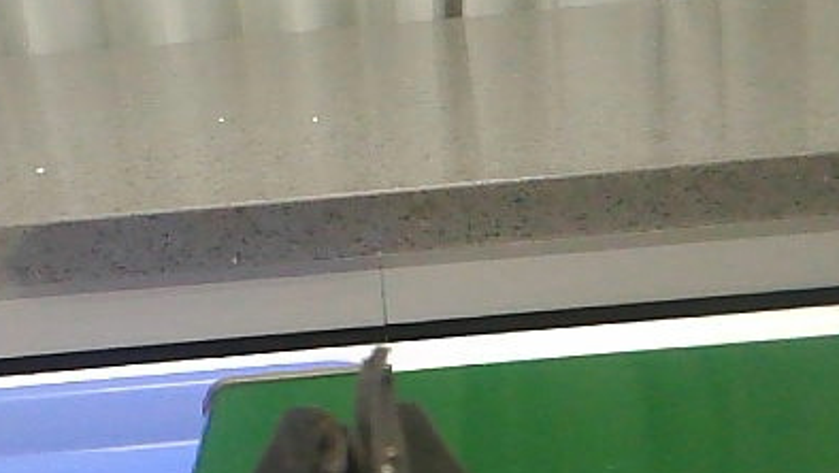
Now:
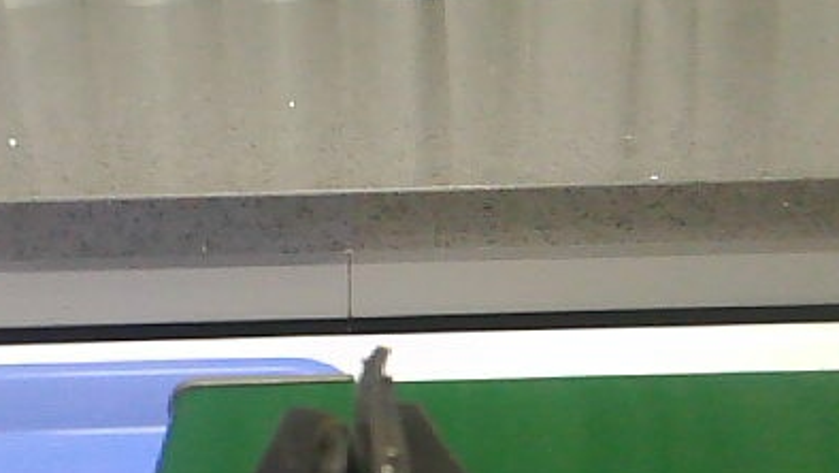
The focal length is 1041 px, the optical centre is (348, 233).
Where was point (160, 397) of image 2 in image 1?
[199, 407]
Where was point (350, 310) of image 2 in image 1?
[386, 316]
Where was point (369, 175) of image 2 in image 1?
[397, 178]
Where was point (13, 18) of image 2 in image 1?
[39, 63]
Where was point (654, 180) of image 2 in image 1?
[687, 162]
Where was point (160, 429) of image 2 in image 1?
[200, 440]
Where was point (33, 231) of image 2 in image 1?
[63, 252]
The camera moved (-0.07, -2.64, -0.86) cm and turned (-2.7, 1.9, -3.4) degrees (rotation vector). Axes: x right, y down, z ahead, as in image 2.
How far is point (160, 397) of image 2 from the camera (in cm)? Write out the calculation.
In image 1: (199, 407)
Lens distortion: small
Corrected for the turn = (199, 407) rotated by (2.7, -1.9, 3.4) degrees = (156, 348)
Parallax in y = 348 − 397 = -49 px
Pixels from centre = 348 − 233 = 115 px
Depth = (focal length × move down − pixels from centre × move ahead) ÷ parallax = (1041 × (-2.64) − 115 × (-0.86)) ÷ (-49) = (-2748.24 − (-98.9)) ÷ (-49) = -2649.34 ÷ (-49) = 54.1 cm
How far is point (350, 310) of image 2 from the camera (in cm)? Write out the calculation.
In image 1: (386, 316)
Lens distortion: small
Corrected for the turn = (386, 316) rotated by (2.7, -1.9, 3.4) degrees = (348, 268)
Parallax in y = 268 − 310 = -42 px
Pixels from centre = 268 − 233 = 35 px
Depth = (focal length × move down − pixels from centre × move ahead) ÷ parallax = (1041 × (-2.64) − 35 × (-0.86)) ÷ (-42) = (-2748.24 − (-30.1)) ÷ (-42) = -2718.14 ÷ (-42) = 64.7 cm
